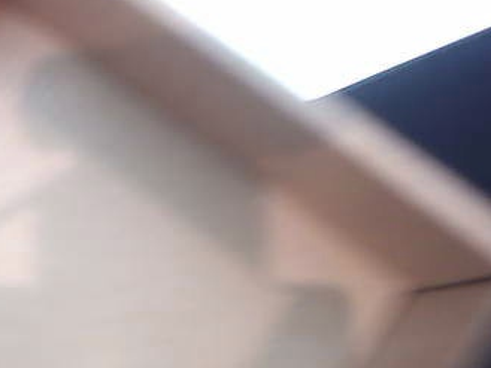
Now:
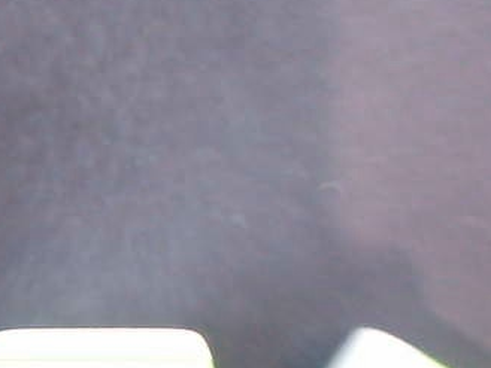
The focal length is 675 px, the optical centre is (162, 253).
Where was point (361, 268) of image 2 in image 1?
out of view
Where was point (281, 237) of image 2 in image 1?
out of view
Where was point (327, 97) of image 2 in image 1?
out of view
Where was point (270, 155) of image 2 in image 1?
out of view
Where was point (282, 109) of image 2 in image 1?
out of view
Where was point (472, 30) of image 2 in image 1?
out of view
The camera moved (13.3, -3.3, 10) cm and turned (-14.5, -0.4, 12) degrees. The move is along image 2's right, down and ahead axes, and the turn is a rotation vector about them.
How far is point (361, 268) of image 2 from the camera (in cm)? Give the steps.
In image 1: out of view, so can't triangulate
Depth by eye ≈ 12.0 cm
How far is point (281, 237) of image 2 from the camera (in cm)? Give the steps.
In image 1: out of view, so can't triangulate
Depth by eye ≈ 11.7 cm
